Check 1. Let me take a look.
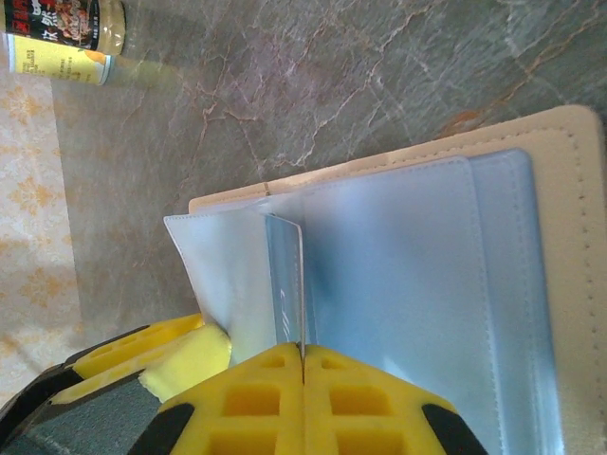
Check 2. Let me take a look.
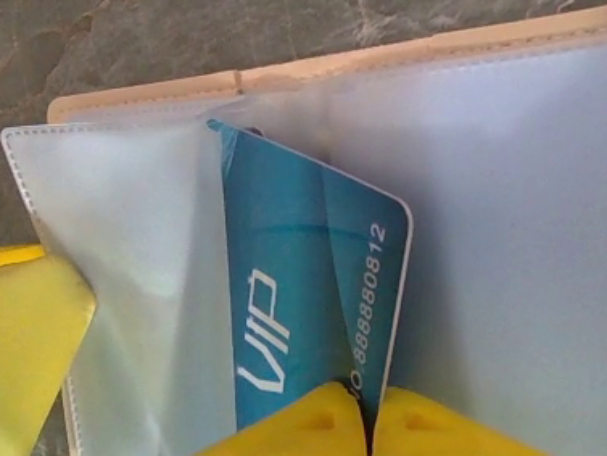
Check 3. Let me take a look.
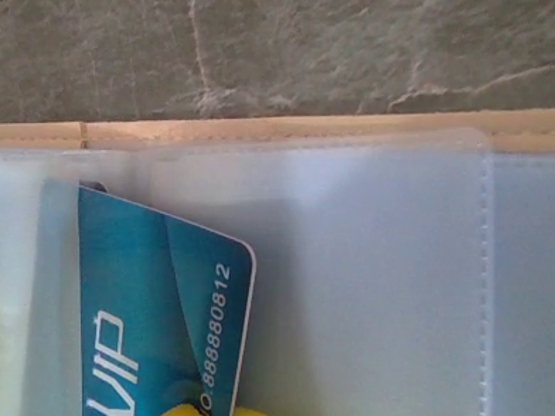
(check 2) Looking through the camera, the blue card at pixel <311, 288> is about 10.1 cm away.
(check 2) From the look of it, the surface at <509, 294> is 9.3 cm from the camera.
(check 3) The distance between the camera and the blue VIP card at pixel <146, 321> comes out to 9.3 cm.
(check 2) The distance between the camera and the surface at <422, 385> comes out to 10.4 cm.
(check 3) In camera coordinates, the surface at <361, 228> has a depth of 8.6 cm.
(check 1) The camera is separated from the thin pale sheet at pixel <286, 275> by 12.8 cm.
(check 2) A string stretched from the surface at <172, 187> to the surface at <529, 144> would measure 7.5 cm.
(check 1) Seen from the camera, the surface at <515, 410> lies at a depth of 7.8 cm.
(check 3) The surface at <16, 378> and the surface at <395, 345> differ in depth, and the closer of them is the surface at <395, 345>.
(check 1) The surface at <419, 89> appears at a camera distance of 9.3 cm.
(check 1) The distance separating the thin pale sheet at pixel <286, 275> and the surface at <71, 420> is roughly 8.3 cm.
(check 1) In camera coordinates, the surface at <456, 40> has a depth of 8.4 cm.
